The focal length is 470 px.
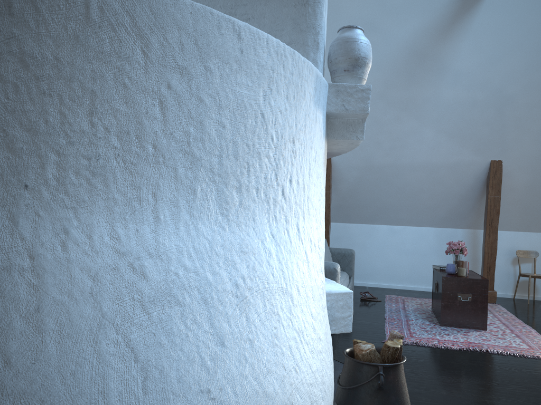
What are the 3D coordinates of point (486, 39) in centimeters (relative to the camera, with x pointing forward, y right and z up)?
(519, 239, 181)

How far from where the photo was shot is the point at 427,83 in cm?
563

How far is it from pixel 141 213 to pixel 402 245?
6348mm

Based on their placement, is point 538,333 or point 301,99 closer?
point 301,99

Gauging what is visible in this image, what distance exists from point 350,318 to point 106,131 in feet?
5.12

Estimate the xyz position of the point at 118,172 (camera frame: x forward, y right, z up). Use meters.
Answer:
(1.17, -0.38, 0.07)

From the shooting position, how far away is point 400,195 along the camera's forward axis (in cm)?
673

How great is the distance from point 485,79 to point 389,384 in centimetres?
438

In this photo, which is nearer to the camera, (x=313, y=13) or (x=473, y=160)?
(x=313, y=13)

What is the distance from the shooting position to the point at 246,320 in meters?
1.25

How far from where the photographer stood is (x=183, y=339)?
1.08m

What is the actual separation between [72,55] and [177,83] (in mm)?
269

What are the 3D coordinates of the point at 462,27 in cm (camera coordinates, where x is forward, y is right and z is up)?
(517, 211, 193)

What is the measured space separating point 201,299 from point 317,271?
720 millimetres

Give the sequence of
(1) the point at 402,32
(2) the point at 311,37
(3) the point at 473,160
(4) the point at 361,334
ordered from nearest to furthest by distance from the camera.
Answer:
1. (2) the point at 311,37
2. (4) the point at 361,334
3. (1) the point at 402,32
4. (3) the point at 473,160

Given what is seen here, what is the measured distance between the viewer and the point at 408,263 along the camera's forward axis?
23.1 ft

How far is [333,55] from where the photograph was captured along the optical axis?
210 cm

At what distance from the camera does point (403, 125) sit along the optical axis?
6.04 meters

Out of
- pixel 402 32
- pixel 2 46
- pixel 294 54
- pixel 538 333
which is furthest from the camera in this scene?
pixel 402 32

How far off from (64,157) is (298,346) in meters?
0.83

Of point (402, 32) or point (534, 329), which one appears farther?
point (402, 32)

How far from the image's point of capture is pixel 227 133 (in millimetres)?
1385

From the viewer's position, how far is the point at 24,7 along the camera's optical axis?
3.53ft
